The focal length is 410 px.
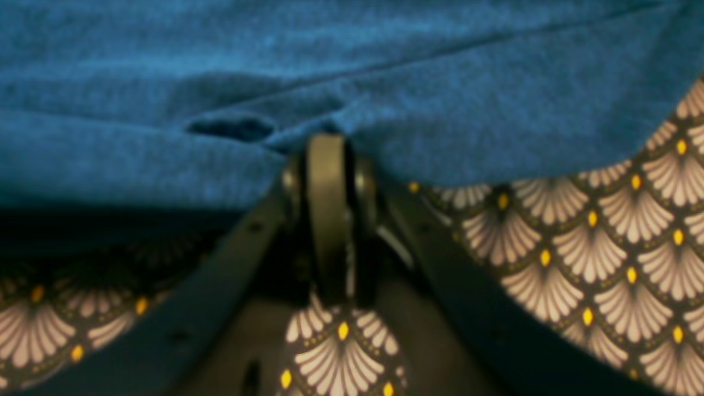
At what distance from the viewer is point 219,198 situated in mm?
134

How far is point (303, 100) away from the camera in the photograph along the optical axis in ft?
0.501

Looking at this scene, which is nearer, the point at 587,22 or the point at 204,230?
the point at 204,230

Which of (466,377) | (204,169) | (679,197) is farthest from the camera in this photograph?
(679,197)

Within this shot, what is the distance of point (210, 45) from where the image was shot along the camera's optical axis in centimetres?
15.9

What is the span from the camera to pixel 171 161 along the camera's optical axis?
132 mm

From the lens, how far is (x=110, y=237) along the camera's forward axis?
150mm

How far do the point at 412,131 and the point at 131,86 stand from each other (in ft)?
0.348

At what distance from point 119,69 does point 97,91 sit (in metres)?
0.012

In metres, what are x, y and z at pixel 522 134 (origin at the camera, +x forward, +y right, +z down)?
(0.160, 0.066, -0.025)

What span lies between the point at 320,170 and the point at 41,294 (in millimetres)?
129

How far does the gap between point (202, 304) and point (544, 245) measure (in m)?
0.148

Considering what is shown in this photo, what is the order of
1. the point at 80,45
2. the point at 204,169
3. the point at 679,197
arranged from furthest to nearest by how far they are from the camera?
1. the point at 679,197
2. the point at 80,45
3. the point at 204,169

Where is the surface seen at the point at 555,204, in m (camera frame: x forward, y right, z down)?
(0.173, 0.085, 0.003)

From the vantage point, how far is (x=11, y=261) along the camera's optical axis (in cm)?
15.0

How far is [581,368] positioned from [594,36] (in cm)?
17.3

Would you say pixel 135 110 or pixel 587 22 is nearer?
pixel 135 110

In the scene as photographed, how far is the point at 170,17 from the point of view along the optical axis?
159mm

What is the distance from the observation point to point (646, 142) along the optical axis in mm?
175

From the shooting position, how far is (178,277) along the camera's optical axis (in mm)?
155

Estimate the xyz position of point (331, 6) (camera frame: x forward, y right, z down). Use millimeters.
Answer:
(165, -8, -78)

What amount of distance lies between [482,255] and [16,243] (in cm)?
17.7
